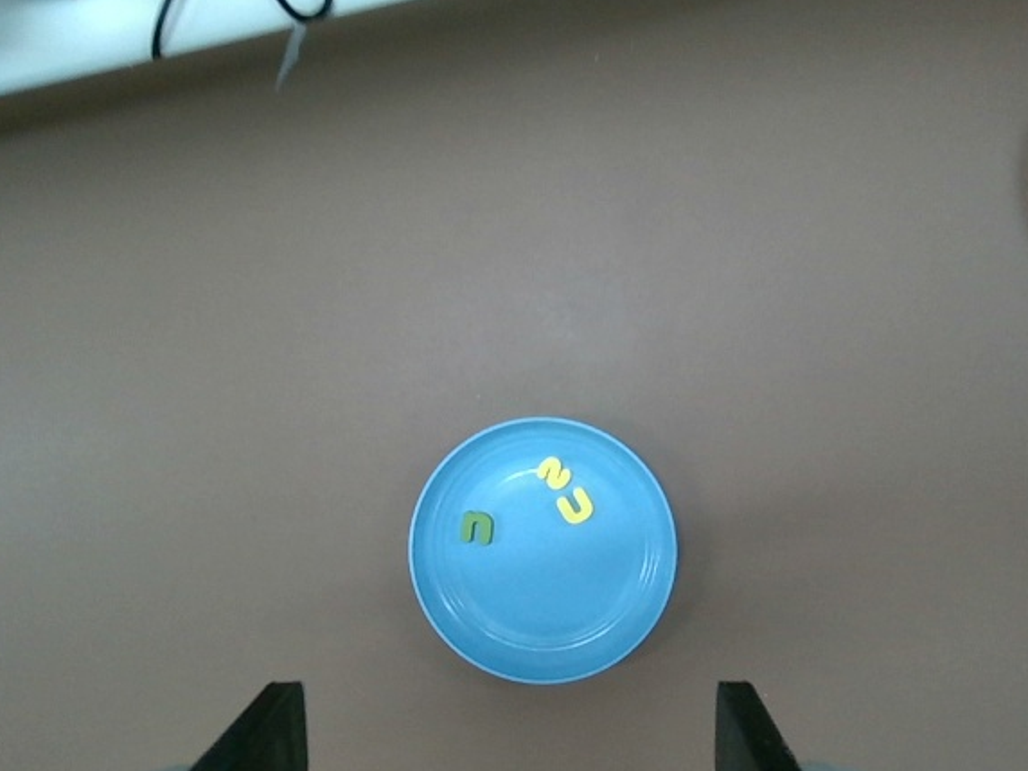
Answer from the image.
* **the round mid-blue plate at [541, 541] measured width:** 0.197 meters
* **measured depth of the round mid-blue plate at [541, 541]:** 0.530 meters
